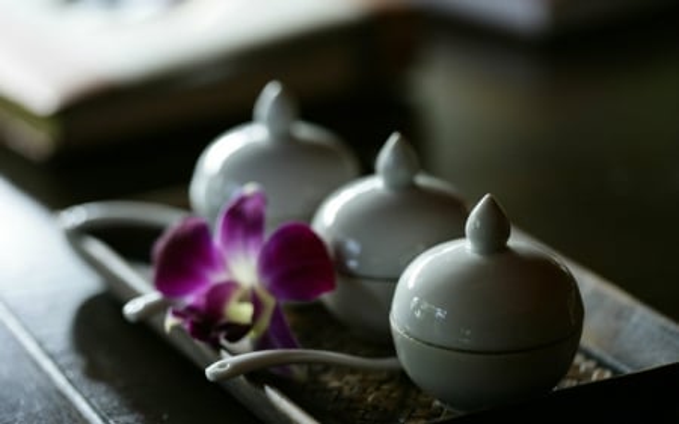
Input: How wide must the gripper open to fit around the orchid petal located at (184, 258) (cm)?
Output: 2.8
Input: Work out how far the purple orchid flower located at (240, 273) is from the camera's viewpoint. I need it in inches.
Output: 29.7
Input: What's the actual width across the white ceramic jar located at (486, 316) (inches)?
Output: 2.3
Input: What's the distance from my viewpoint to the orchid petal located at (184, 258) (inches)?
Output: 29.9
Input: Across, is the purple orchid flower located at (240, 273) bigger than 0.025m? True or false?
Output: True
